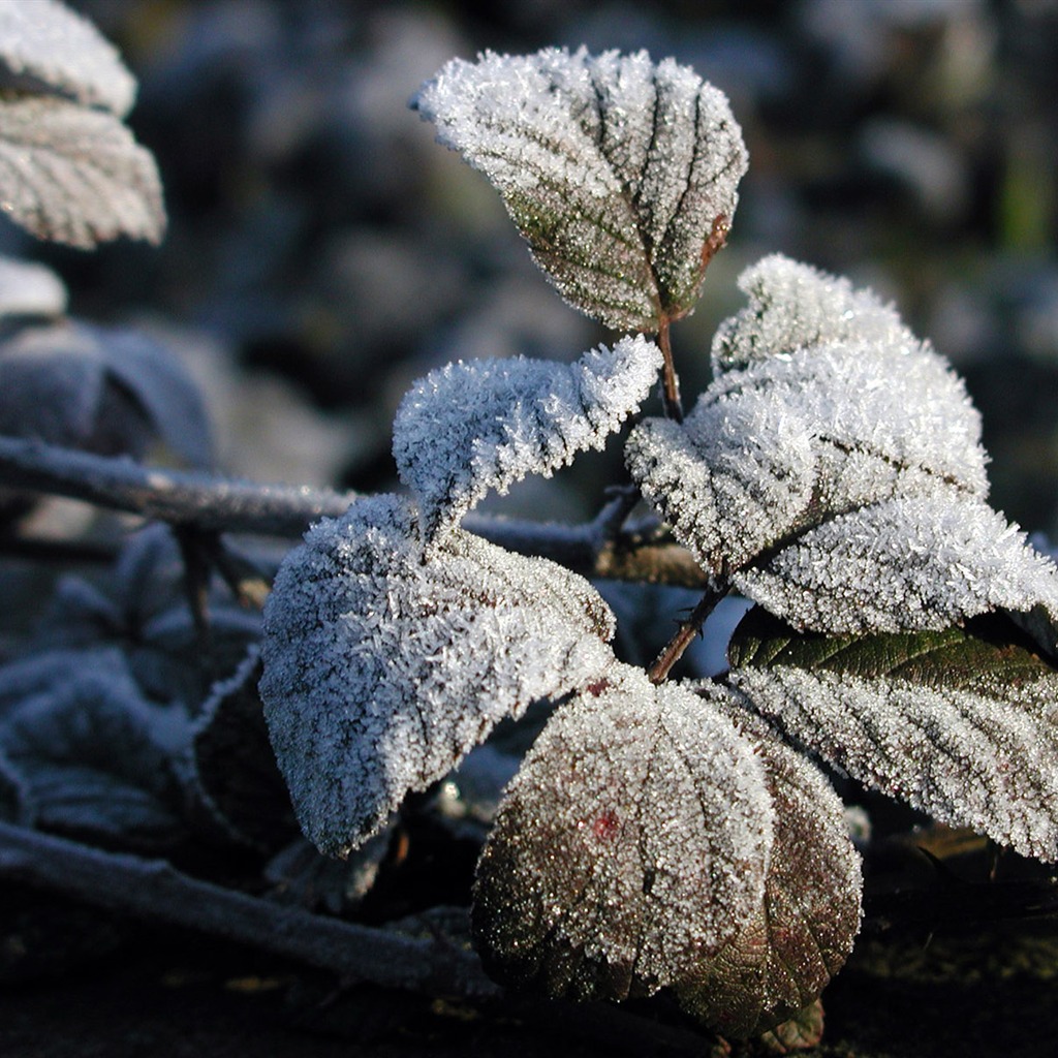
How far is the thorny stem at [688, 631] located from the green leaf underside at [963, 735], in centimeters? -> That's roughly 2.9 cm.
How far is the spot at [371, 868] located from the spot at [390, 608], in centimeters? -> That's roughly 5.0 cm.
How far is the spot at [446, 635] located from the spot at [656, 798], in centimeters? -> That's roughly 2.4 cm.
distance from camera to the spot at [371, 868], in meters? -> The camera is 0.209 m from the spot at [371, 868].
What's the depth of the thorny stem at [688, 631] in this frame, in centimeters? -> The thorny stem at [688, 631] sits about 18.2 cm away.
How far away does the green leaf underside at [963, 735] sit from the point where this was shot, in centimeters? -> It's roughly 17.4 cm from the lens.
